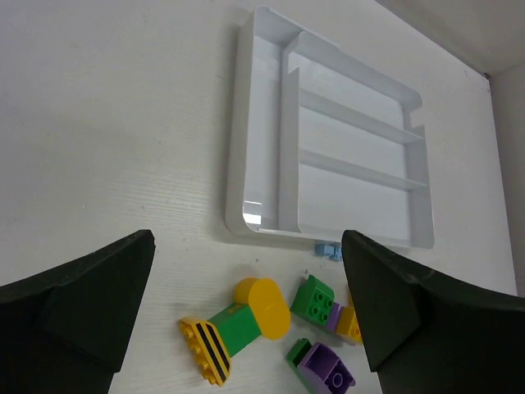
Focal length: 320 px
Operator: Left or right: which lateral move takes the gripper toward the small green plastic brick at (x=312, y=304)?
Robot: right
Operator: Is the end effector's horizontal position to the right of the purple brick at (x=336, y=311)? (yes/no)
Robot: no
